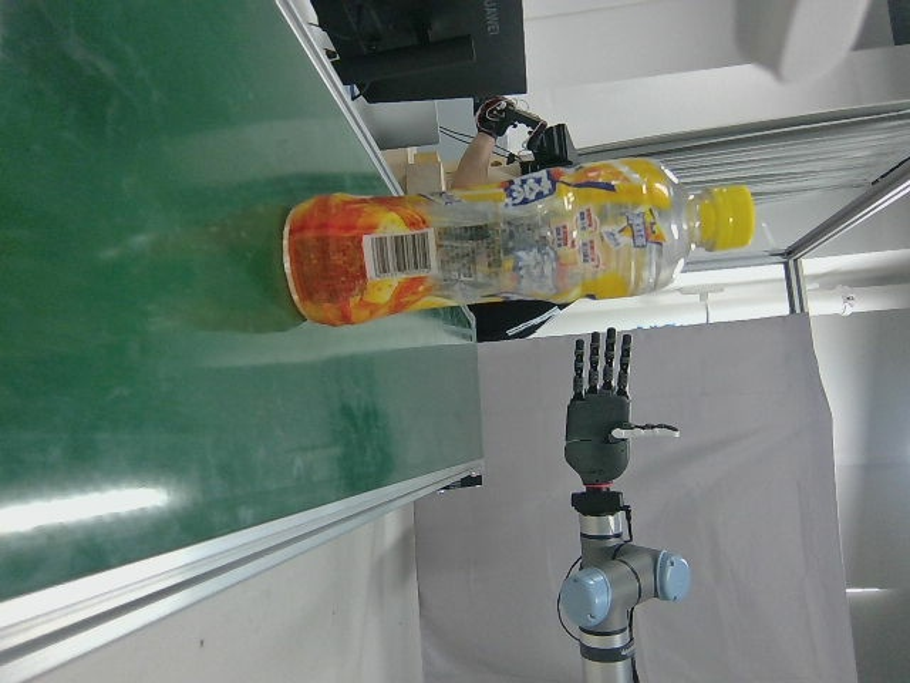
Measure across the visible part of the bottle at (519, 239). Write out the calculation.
Physical size ≈ 5.9 cm
Edges: (513, 179), (525, 298)
Size in pixels = √((525 − 513)² + (298 − 179)²) = 120 px
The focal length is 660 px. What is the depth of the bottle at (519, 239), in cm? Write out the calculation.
Depth = focal length × physical size ÷ size in pixels = 660 × 5.9 ÷ 120 = 32.5 cm
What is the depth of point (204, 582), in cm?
22.3
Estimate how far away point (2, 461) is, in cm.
14.4
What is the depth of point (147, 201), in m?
0.205
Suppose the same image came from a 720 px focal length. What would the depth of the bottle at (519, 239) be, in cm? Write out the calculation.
Depth = focal length × physical size ÷ size in pixels = 720 × 5.9 ÷ 120 = 35.4 cm
